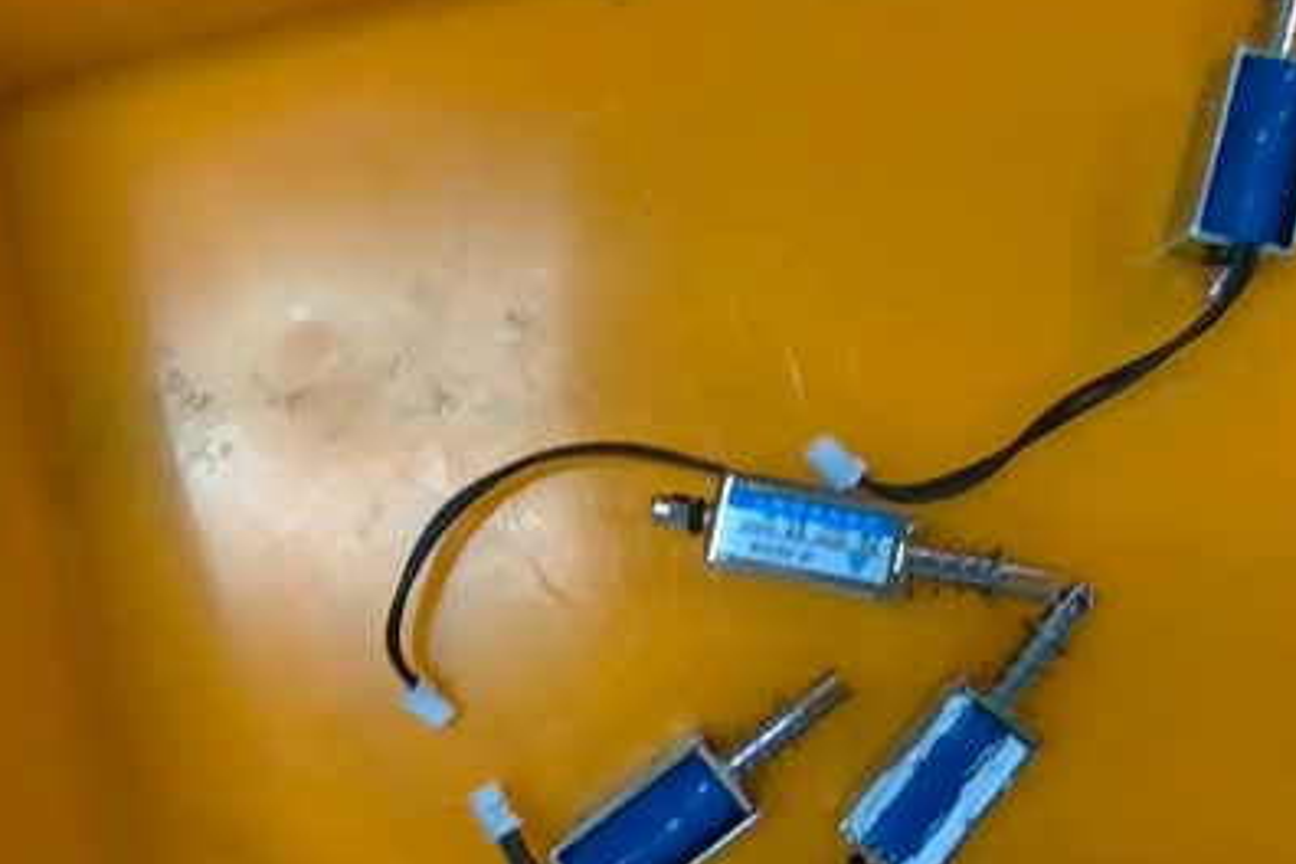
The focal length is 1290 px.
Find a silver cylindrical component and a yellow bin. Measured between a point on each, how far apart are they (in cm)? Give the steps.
Silver cylindrical component: at (793, 721), depth ~ 19.8 cm
Yellow bin: at (191, 132), depth ~ 21.8 cm
Difference in the image plane ~ 13.8 cm
Depth difference = 21.8 - 19.8 = 2.0 cm
Total distance = sqrt(difference in the image plane**2 + depth difference**2) = sqrt(13.8**2 + 2.0**2) = 13.9 cm
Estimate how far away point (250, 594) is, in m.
0.21
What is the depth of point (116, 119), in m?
0.22
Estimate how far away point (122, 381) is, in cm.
21.8
